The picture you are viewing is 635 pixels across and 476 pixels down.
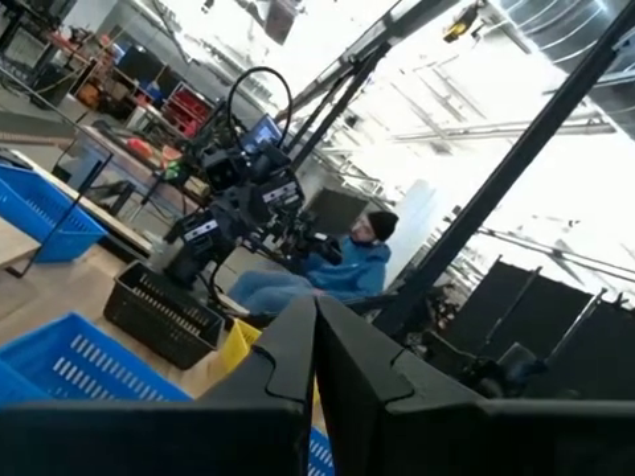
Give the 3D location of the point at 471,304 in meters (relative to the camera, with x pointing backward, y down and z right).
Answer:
(-3.079, 0.468, 1.069)

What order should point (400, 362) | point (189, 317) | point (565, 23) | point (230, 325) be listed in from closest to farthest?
point (400, 362) < point (189, 317) < point (230, 325) < point (565, 23)

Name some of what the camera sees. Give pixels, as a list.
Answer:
- blue jacket (352, 258)

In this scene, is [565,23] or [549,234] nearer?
[565,23]

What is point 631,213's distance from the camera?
2763mm

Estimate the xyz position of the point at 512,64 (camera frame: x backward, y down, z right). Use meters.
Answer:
(-2.692, -1.053, 1.175)

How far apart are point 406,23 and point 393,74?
3.331 feet

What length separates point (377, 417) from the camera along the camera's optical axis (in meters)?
0.062

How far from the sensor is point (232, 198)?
0.677 meters

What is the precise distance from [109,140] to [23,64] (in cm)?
307.0

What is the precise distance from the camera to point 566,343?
90.34 inches

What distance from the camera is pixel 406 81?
11.825ft

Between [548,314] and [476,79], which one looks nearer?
[548,314]

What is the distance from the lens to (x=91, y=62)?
388.3cm

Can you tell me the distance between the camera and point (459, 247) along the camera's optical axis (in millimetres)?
795

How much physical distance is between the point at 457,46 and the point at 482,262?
174.3 cm

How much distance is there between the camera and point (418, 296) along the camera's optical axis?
808 millimetres

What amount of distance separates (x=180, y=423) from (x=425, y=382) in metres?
0.042
